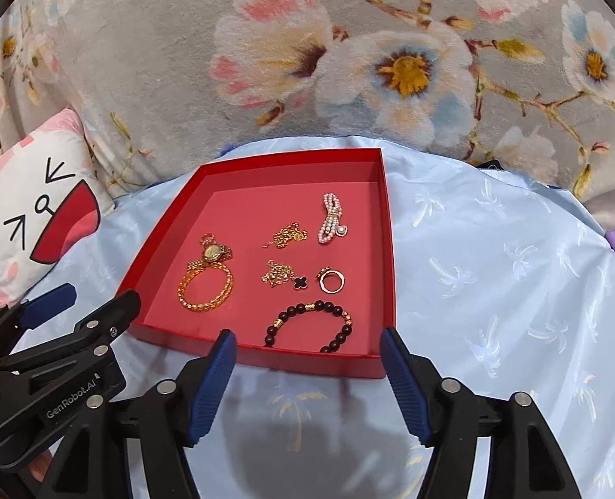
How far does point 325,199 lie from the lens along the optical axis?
29.4cm

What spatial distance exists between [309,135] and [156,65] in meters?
0.269

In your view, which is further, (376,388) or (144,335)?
(144,335)

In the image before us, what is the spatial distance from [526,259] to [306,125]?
0.332 metres

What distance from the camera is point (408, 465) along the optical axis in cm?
11.7

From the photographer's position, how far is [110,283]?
0.931 ft

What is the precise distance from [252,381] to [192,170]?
39.8 centimetres

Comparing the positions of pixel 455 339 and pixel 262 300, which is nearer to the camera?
pixel 455 339

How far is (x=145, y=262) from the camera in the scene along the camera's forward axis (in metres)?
0.241

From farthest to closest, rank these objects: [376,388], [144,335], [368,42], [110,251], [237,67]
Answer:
1. [110,251]
2. [237,67]
3. [368,42]
4. [144,335]
5. [376,388]

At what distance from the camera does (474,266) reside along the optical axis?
22.1 cm

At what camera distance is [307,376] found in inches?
7.05

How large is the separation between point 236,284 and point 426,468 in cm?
22.4

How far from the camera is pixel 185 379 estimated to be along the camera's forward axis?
0.240 feet

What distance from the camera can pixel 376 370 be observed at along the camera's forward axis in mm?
157

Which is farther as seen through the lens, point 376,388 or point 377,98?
point 377,98

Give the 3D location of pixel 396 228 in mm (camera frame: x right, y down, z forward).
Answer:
(93, -23, 268)

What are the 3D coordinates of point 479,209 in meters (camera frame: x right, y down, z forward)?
(0.193, -0.048, 0.253)

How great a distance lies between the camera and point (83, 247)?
13.74 inches

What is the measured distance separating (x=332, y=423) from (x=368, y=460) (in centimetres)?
3.6

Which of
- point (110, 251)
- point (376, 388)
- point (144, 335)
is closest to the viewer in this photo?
point (376, 388)

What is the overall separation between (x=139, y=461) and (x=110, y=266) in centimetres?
27.5

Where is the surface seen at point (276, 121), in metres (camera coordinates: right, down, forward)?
(-0.045, -0.188, 0.358)
